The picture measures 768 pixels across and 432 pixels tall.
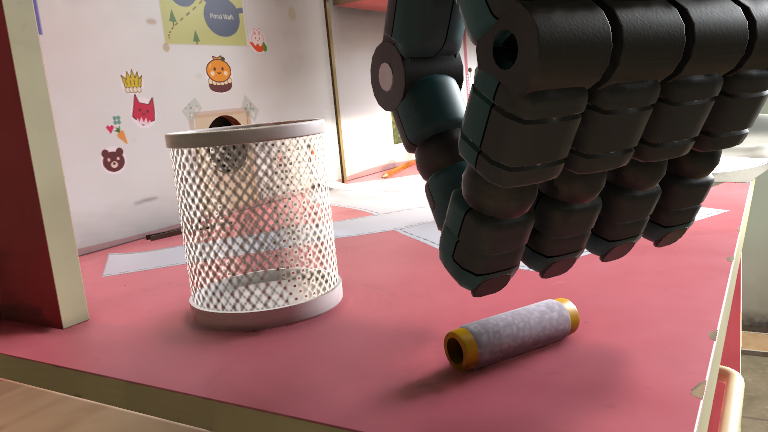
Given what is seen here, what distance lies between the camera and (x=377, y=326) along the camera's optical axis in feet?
1.02

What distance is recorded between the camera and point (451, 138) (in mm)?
280

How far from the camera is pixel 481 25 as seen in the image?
170 millimetres

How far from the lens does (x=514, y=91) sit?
165mm

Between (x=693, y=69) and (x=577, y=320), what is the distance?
0.391ft

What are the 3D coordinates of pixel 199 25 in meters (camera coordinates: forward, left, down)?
(0.647, 0.182, -0.188)

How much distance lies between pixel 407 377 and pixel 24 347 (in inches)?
8.00

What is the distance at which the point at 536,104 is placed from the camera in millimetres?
165

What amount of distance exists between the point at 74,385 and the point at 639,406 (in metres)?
0.24

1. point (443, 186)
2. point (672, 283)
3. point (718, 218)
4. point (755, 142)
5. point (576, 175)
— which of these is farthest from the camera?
point (755, 142)

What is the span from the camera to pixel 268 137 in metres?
0.31

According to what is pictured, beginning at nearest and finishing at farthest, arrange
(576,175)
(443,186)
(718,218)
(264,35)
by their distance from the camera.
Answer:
(576,175), (443,186), (718,218), (264,35)

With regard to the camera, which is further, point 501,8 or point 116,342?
point 116,342

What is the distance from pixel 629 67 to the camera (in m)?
0.17

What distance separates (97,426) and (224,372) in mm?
128

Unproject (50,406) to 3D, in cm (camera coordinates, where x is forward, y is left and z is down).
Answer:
(16.0, 8.1, 4.6)

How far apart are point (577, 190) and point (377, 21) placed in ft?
2.58

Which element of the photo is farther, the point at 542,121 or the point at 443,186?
the point at 443,186

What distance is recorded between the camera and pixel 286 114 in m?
0.76

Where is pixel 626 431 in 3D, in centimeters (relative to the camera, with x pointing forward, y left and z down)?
(20.0, -7.4, 6.6)

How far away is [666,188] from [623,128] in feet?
0.19

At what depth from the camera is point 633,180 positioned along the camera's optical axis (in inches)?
8.43

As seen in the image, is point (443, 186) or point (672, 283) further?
point (672, 283)
